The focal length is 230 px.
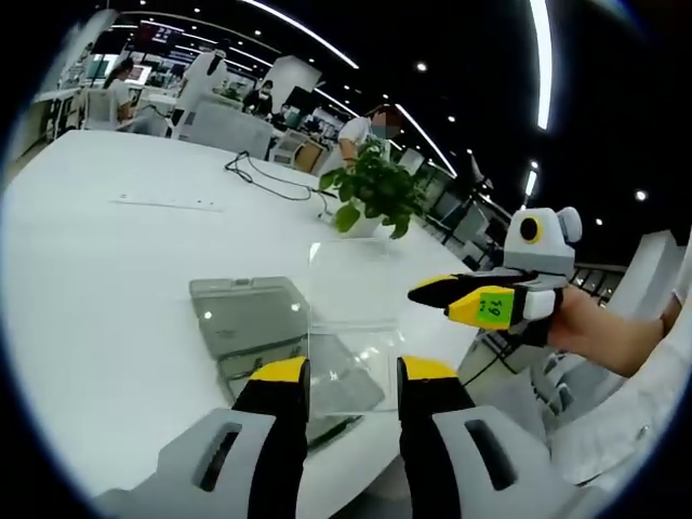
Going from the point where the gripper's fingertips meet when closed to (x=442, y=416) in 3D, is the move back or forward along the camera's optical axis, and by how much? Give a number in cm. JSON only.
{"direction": "back", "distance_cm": 6.2}

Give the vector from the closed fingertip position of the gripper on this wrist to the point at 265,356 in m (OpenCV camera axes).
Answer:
(-0.100, 0.051, 0.111)

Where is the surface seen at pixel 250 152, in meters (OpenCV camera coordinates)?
(-0.523, -0.549, 1.013)

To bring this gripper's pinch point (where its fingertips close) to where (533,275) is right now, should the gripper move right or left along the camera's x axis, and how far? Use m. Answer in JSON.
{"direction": "right", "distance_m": 0.175}

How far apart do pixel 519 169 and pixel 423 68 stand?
105.09 inches

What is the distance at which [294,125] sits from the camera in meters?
3.36

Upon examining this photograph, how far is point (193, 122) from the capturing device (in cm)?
70.4

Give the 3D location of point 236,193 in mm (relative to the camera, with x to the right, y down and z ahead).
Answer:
(-331, -189, 580)

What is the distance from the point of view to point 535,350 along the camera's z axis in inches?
76.26

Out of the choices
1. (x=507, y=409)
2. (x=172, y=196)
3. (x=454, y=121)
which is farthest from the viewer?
(x=454, y=121)

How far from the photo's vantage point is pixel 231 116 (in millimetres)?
841

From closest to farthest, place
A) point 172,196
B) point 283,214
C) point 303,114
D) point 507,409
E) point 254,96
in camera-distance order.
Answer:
point 507,409 → point 172,196 → point 283,214 → point 254,96 → point 303,114

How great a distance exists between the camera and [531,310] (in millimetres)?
126

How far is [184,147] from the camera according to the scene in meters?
0.65

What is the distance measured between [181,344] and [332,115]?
5.91 meters

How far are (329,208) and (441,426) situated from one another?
2.934 ft

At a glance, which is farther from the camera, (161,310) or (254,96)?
(254,96)

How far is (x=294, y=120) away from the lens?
331.2 centimetres

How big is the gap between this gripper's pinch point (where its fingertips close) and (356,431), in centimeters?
18.9

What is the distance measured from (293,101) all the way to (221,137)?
2.99 meters

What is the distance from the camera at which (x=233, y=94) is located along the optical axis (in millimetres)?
2147

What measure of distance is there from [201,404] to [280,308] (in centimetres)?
17.7

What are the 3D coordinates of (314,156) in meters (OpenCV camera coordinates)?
(-0.771, -2.146, 4.404)

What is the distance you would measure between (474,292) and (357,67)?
212.28 inches

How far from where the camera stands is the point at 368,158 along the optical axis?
0.68 metres

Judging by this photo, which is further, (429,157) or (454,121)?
(429,157)
